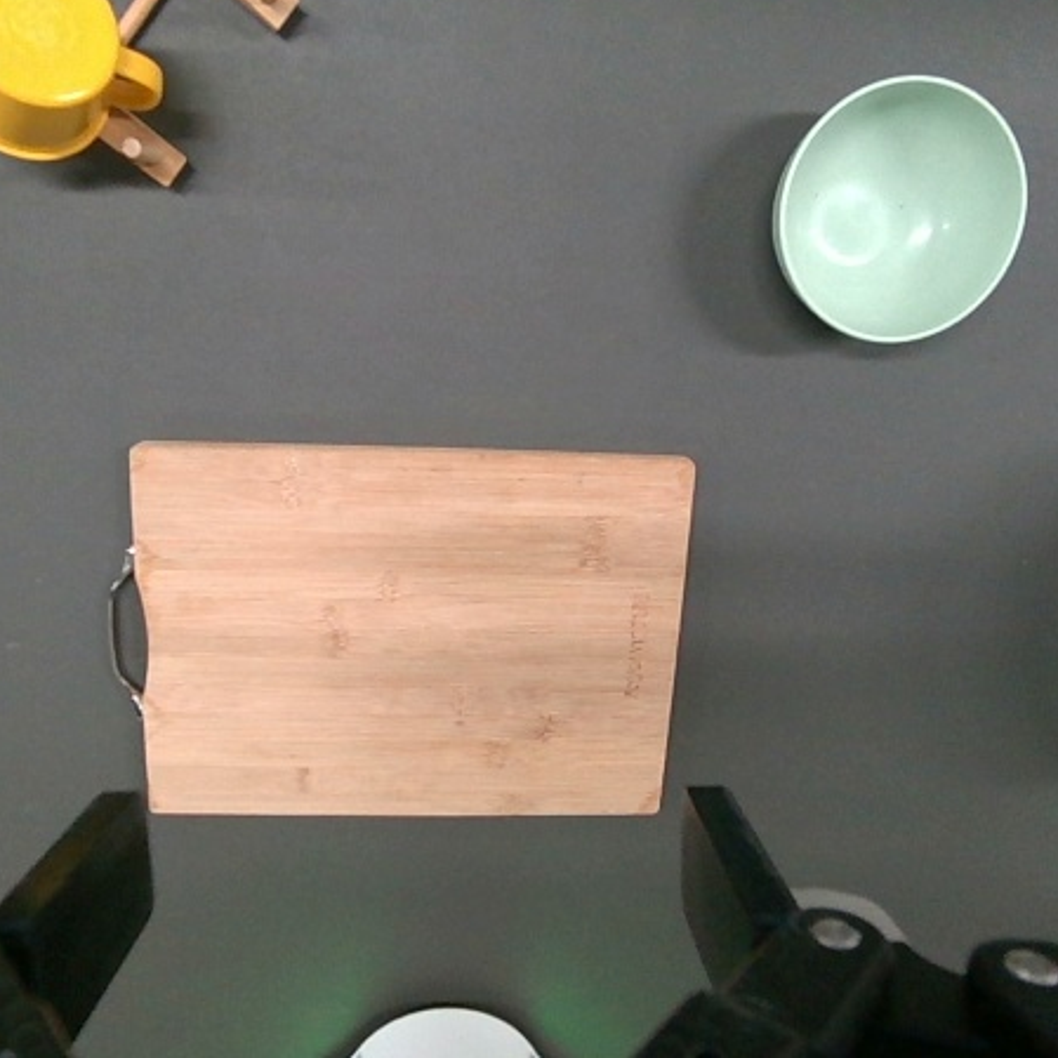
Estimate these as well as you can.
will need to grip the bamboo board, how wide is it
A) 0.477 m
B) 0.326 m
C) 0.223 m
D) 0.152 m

B

